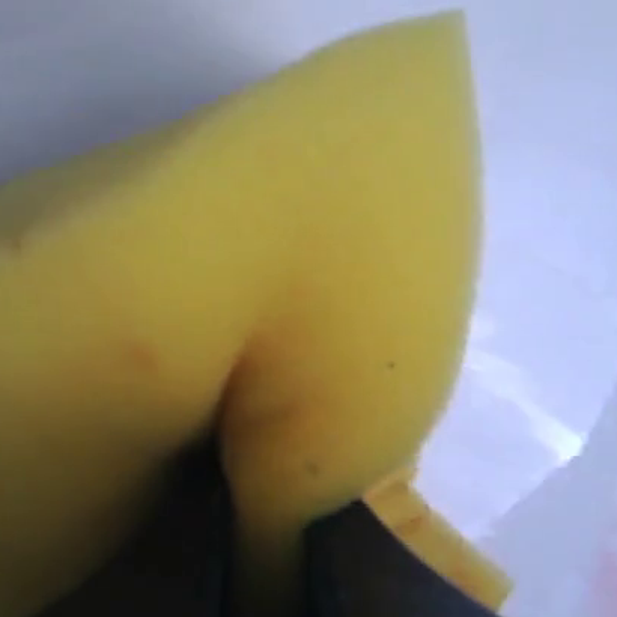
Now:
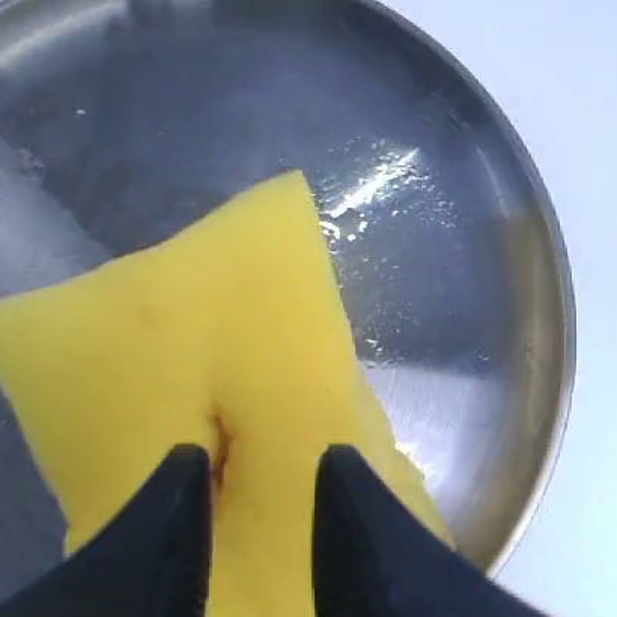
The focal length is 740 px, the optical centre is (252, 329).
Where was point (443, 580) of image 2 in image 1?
on the gripper
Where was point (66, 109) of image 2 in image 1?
out of view
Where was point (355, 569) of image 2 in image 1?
on the gripper
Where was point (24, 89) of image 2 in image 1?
out of view
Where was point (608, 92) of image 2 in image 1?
out of view
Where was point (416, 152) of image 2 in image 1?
out of view
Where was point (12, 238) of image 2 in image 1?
out of view
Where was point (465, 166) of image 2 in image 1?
out of view
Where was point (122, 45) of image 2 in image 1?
out of view
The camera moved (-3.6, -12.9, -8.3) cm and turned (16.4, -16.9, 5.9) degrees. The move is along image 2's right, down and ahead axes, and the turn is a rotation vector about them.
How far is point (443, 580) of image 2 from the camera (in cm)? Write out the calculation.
Same point in image 1: it moves with the camera, so can't triangulate
Depth by eye ≈ 7.7 cm
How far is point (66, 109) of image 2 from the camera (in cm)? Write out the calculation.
Same point in image 1: out of view, so can't triangulate
Depth by eye ≈ 26.3 cm
